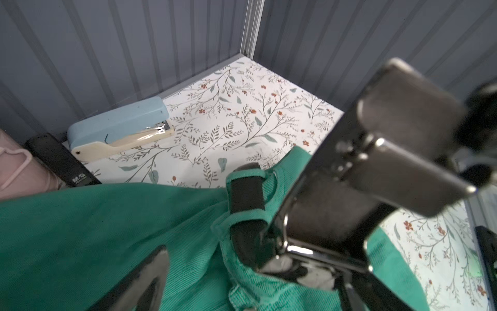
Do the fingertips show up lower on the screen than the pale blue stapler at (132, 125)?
Yes
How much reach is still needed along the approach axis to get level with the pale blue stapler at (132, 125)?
215 millimetres
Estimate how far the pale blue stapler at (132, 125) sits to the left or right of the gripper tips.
Left: 192 millimetres
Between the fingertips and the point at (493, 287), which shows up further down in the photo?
The point at (493, 287)
